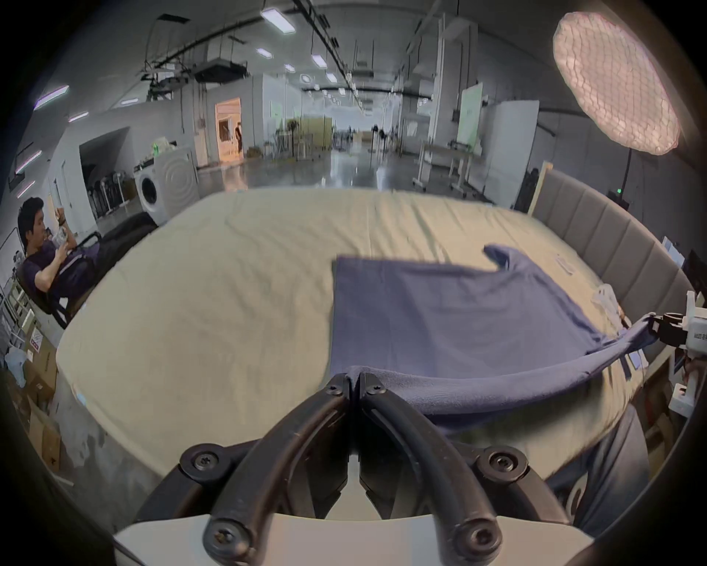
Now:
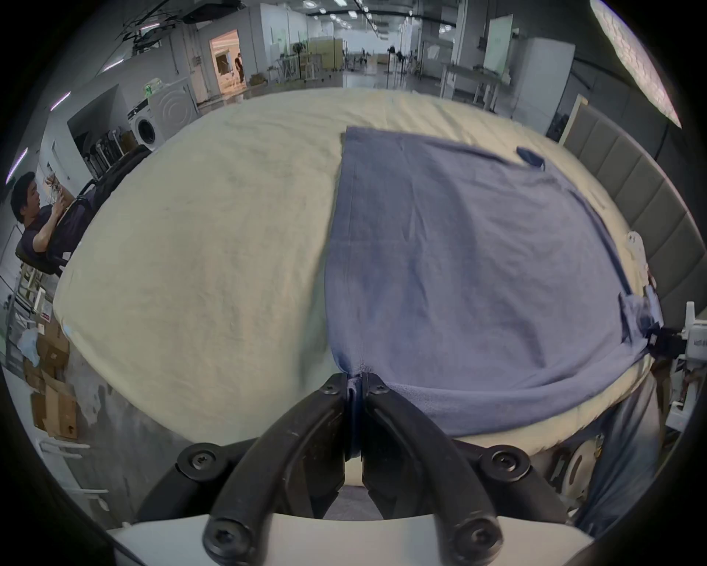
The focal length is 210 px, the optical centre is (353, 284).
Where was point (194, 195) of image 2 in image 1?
[209, 316]
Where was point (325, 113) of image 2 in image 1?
[317, 230]
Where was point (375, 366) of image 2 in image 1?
hidden
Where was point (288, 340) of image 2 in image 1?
hidden
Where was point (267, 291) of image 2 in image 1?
hidden
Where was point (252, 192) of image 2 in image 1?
[263, 327]
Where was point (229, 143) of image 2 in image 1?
[234, 255]
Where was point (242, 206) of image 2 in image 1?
[257, 342]
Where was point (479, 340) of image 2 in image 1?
hidden
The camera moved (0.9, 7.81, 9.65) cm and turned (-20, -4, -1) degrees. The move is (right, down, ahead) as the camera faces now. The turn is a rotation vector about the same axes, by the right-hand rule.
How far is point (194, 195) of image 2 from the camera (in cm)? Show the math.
Same point in image 1: (209, 316)
Lens distortion: too large to triangulate
Depth by eye ≈ 25.5 cm
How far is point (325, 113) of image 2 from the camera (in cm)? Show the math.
Same point in image 1: (317, 230)
Lens distortion: too large to triangulate
Depth by eye ≈ 41.2 cm
